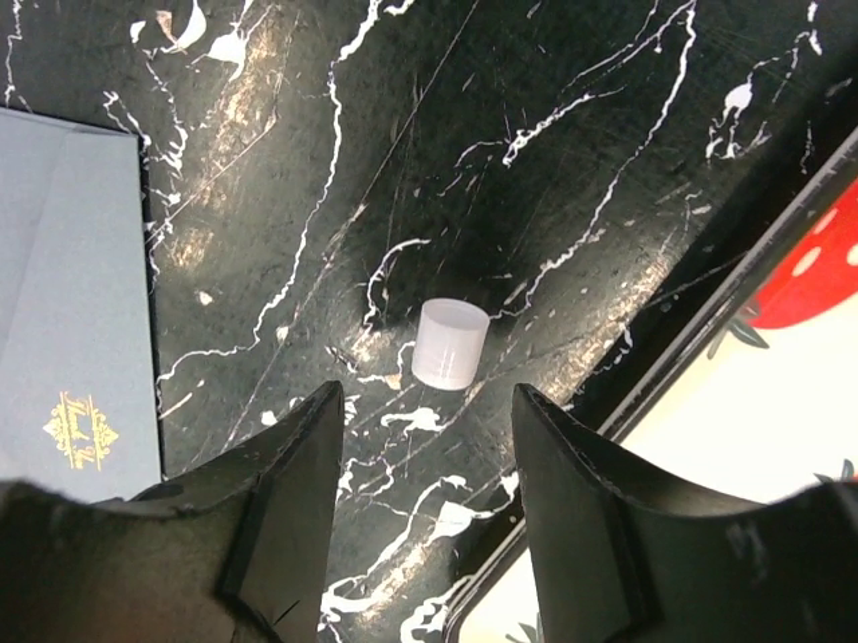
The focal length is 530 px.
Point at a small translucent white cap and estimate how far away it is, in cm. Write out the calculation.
Location: (449, 343)
Edges: (440, 389), (458, 300)
Span in the image = √((458 − 440)² + (389 − 300)²) = 91 px
Real span ≈ 2.7 cm
Depth = focal length × real span ÷ span in the image = 530 × 2.7 ÷ 91 = 15.7 cm
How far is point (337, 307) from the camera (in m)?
0.17
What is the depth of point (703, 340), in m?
0.14
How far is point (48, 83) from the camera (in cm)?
14.2
